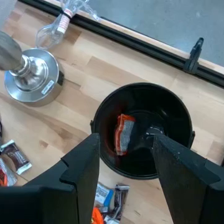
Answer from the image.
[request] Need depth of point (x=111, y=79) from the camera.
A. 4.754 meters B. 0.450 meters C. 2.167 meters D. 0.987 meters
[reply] B
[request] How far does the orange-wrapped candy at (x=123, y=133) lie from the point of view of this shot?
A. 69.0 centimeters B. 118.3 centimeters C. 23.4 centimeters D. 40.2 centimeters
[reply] D
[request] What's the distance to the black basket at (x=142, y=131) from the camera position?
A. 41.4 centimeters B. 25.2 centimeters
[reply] A
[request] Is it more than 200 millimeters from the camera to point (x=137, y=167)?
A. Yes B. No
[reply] A
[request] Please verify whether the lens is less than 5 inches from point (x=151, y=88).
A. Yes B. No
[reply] B
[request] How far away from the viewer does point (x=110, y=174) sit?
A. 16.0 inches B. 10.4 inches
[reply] A
